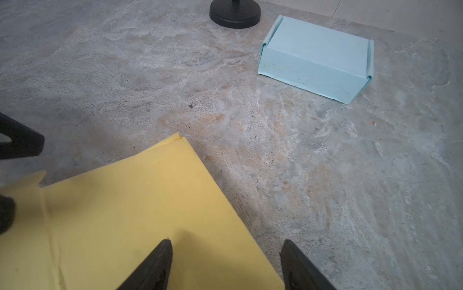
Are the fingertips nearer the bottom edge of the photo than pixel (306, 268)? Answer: No.
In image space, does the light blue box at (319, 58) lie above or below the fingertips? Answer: Above.
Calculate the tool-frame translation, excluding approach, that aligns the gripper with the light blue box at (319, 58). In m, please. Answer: 0.142 metres right, 0.099 metres up.
